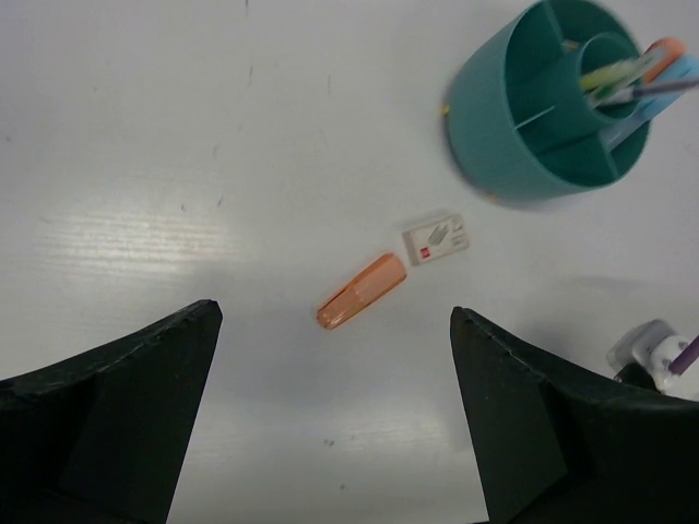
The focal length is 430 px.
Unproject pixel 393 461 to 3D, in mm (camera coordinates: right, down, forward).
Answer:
(38, 168, 368)

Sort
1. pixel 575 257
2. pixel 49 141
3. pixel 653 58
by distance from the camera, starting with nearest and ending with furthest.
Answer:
pixel 49 141
pixel 653 58
pixel 575 257

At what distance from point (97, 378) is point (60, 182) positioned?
0.269 meters

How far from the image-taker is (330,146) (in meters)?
0.354

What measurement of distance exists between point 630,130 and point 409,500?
36.3 centimetres

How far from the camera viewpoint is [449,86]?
15.40 inches

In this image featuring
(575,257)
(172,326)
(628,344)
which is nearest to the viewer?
(172,326)

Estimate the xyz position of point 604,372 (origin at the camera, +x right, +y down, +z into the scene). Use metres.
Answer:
(0.268, 0.112, 0.447)

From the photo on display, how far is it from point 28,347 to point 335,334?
215mm

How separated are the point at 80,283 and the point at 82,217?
0.149ft

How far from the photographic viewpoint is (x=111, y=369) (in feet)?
0.283

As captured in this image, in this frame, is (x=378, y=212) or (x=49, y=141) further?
(x=378, y=212)

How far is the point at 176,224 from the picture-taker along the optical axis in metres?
0.315

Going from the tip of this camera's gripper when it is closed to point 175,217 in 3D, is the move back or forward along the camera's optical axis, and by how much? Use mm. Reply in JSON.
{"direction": "forward", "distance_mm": 165}

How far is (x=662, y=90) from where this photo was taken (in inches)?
11.57

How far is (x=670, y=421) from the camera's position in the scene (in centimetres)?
4.7

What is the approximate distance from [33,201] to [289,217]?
0.175 metres

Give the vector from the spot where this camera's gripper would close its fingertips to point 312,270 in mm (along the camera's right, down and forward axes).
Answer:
(-24, -13, 198)

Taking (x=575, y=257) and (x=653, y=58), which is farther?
(x=575, y=257)

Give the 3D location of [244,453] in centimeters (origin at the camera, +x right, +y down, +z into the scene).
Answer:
(-8.1, 14.4, 32.8)

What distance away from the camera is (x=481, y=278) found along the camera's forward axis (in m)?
0.399

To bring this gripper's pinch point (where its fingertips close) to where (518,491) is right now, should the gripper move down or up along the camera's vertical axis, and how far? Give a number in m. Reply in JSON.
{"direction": "down", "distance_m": 0.031}

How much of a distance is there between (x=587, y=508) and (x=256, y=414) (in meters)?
0.295

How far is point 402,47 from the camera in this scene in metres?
0.377

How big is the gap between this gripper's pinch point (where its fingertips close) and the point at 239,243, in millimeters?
199

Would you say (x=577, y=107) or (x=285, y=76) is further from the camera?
(x=285, y=76)

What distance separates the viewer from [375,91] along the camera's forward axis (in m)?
0.367
